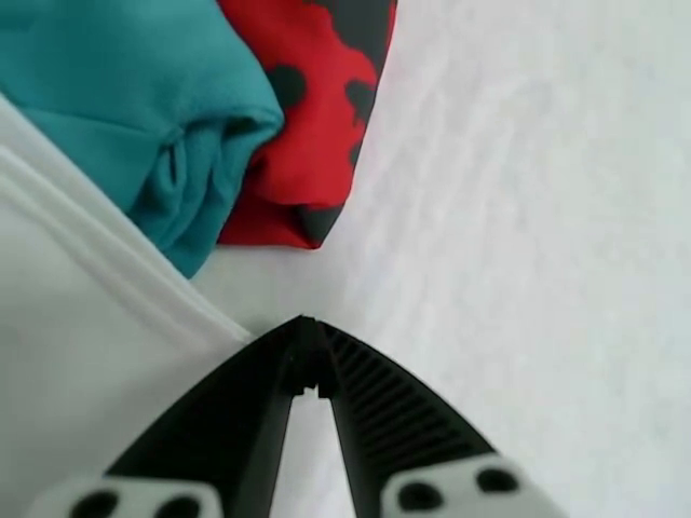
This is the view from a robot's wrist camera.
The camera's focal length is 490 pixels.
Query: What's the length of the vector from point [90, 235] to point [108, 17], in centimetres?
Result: 4.2 centimeters
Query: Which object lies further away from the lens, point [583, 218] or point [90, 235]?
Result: Point [583, 218]
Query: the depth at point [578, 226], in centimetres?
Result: 18.1 centimeters
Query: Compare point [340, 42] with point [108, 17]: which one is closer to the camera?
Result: Point [108, 17]
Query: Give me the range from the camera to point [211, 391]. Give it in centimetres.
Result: 9.9 centimeters
